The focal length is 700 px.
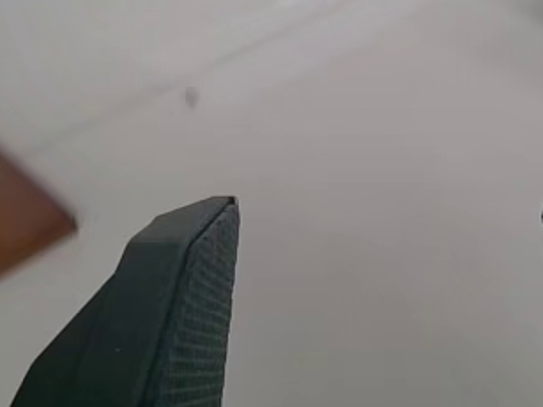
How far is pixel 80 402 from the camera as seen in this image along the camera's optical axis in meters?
0.06

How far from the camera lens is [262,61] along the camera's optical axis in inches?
11.30

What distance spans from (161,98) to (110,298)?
203 mm

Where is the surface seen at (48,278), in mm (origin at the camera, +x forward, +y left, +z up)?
(204, 63, -21)

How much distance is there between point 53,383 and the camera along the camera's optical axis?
66mm

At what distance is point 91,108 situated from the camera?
0.26m

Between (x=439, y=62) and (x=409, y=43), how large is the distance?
18 mm

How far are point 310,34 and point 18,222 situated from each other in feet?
0.49

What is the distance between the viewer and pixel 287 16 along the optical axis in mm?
313

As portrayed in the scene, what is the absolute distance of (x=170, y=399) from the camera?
66 millimetres

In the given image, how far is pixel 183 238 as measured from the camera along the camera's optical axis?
0.08m

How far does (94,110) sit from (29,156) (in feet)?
0.11

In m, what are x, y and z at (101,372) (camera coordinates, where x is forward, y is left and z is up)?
(0.065, 0.015, -0.015)

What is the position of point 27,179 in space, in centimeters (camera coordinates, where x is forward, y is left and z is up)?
(23.0, 7.8, 0.8)

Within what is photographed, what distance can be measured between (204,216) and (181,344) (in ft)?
0.07

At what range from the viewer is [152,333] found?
0.07 m

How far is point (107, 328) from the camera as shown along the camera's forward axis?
69mm
